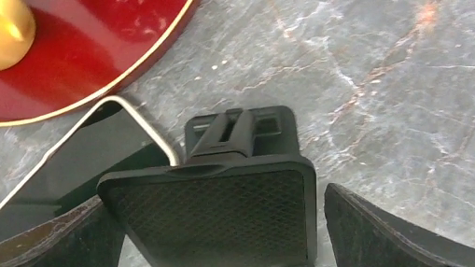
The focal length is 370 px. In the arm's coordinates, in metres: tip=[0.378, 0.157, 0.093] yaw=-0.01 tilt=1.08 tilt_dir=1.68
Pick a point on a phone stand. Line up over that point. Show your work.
Phone stand: pixel (224, 221)
Spot straight below the gripper: (227, 193)
Offset right in the picture ≈ 0.005 m
Offset up in the picture ≈ -0.010 m
Picture right, in the arm's axes = (cos(yaw), sin(yaw)) = (cos(-0.01), sin(-0.01)) = (1.000, -0.010)
Picture up, in the arm's axes = (-sin(yaw), cos(yaw)) = (0.010, 1.000)
Move = offset right × picture right + offset up × picture up = 0.005 × (1.000, -0.010) + (-0.010) × (0.010, 1.000) = (0.005, -0.010) m
New position = tip + move = (0.378, 0.157) + (0.005, -0.010) = (0.383, 0.147) m
Distance to move = √(0.005² + (-0.010)²) = 0.011 m
Lined up before moving (within 0.02 m)? 0.011 < 0.02, so yes
